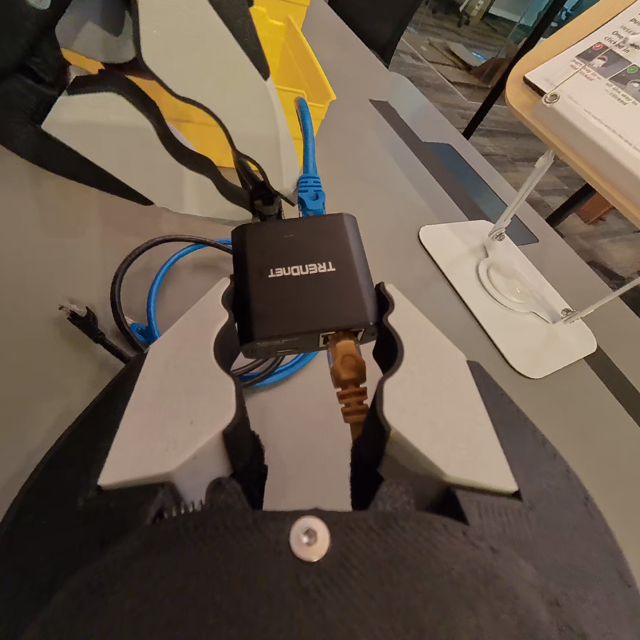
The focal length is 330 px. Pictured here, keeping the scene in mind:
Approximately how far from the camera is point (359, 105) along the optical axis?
0.598 metres

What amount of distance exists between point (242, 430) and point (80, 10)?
0.136m

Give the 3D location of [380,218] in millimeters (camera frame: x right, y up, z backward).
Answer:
(77, 133, -430)

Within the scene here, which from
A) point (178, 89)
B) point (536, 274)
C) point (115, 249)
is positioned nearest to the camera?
point (178, 89)

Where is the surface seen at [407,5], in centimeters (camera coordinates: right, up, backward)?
(26.7, 97.2, -100.5)

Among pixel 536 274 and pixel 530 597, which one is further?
pixel 536 274

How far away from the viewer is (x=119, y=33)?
0.108 metres

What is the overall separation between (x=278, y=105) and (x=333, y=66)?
27.34 inches

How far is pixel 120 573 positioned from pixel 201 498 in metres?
0.023

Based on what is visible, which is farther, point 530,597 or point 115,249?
point 115,249

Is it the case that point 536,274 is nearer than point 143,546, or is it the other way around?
point 143,546

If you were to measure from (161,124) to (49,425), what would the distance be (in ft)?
0.639

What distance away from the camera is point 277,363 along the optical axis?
0.259 metres

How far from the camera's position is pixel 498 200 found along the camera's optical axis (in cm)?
56.5

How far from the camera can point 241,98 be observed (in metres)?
0.114

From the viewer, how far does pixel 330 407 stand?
10.60 inches

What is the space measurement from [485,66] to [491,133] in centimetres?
121.1

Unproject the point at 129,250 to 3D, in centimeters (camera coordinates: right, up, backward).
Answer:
(-16.9, 6.1, -28.3)

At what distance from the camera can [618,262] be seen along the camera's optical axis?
7.103ft

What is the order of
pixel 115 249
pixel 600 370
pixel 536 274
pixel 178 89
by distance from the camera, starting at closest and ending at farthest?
pixel 178 89, pixel 115 249, pixel 600 370, pixel 536 274

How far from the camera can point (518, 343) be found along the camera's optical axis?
0.380 meters

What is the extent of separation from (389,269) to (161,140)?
0.300 metres

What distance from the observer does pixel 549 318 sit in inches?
16.41
